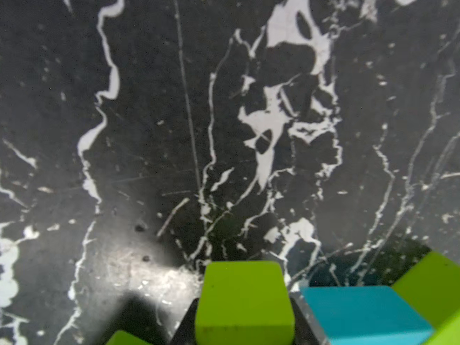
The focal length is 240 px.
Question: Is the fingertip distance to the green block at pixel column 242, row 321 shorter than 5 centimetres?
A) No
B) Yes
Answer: B)

